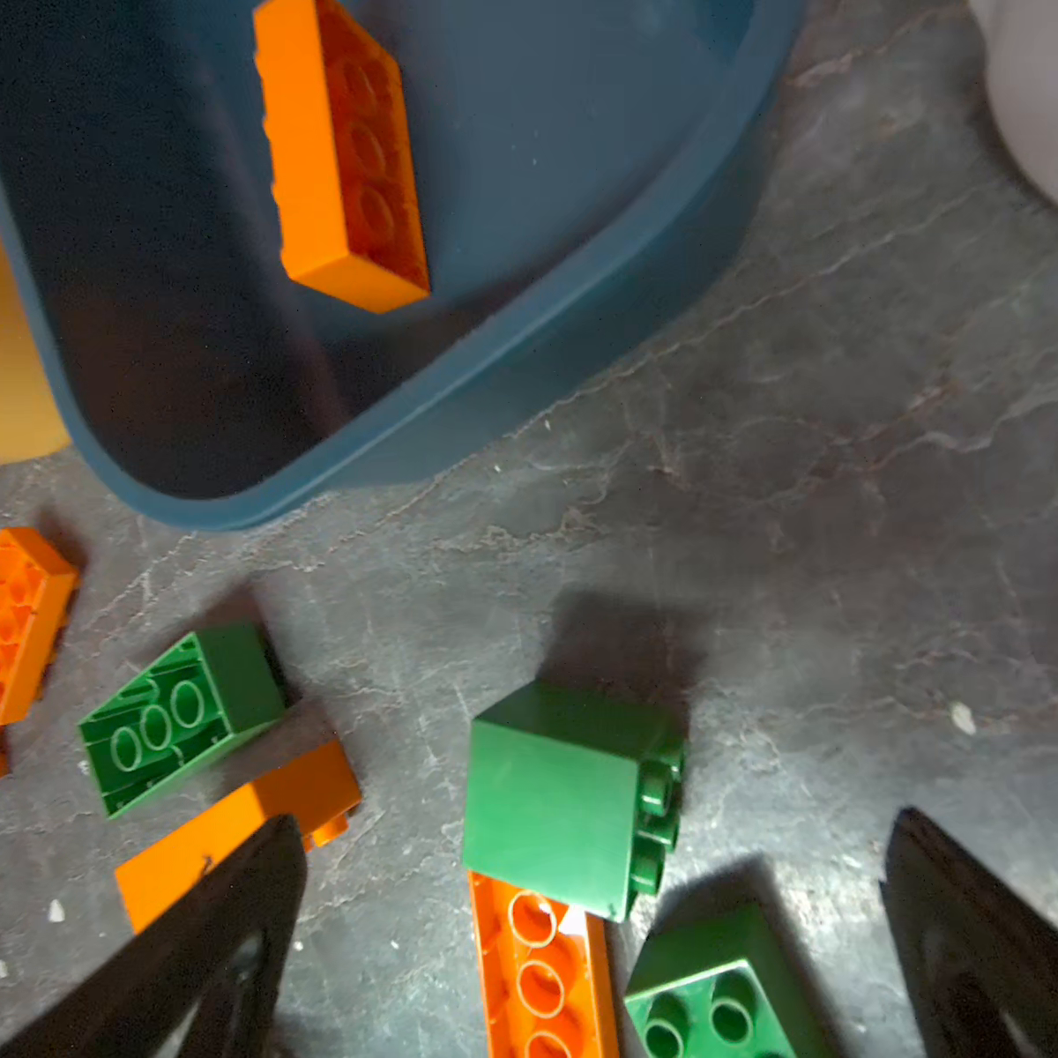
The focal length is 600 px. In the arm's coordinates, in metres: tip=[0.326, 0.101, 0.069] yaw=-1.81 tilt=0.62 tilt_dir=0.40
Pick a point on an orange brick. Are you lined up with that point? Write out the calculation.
Orange brick: at (334, 122)
Where the gripper would land if lowered straight down: (632, 786)
Gap right in the picture ≈ -0.071 m
Gap up in the picture ≈ 0.137 m
Picture right, in the arm's axes = (cos(yaw), sin(yaw)) = (cos(-1.81), sin(-1.81)) = (-0.237, -0.972)
Picture up, in the arm's axes = (-sin(yaw), cos(yaw)) = (0.972, -0.237)
Move = gap right · picture right + gap up · picture up = -0.071 · (-0.237, -0.972) + 0.137 · (0.972, -0.237) = (0.150, 0.037) m
New position = tip + move = (0.326, 0.101) + (0.150, 0.037) = (0.476, 0.138) m
Length of the move = √(0.150² + 0.037²) = 0.154 m
Lined up (within 0.02 m)? 0.154 ≥ 0.02, so no
